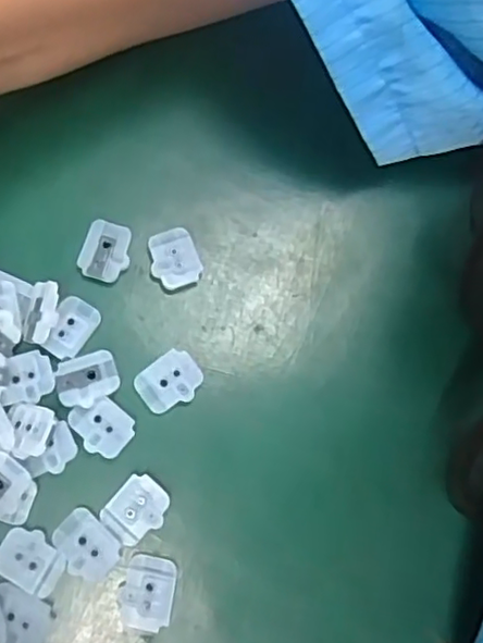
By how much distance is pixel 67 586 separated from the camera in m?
0.212

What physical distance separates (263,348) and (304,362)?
0.049ft

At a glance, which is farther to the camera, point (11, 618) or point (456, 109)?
point (456, 109)

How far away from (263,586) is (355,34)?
176 mm

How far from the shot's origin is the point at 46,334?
0.708 feet

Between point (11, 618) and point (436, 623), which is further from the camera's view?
point (436, 623)

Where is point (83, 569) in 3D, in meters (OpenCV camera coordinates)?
(-0.050, 0.078, 0.208)

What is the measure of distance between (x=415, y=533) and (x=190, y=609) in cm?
7.6

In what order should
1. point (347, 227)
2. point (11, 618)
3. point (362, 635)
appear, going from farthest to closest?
point (347, 227), point (362, 635), point (11, 618)

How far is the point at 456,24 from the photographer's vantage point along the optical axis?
0.215 meters

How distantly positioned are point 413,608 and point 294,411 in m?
0.070

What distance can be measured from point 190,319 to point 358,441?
7.0 cm

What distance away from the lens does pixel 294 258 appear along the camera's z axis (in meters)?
0.249

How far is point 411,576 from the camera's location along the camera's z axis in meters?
0.228

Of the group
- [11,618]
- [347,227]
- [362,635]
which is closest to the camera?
[11,618]

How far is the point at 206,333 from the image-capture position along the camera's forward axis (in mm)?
240

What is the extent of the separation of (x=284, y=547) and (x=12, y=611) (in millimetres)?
90

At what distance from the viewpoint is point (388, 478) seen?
0.776 feet

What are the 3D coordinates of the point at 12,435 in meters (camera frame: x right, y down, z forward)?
(-0.075, 0.037, 0.209)

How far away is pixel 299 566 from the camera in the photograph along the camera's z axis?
227 millimetres

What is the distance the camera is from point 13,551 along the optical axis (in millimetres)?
208

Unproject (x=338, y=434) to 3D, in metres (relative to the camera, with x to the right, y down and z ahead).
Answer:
(0.031, 0.039, 0.240)
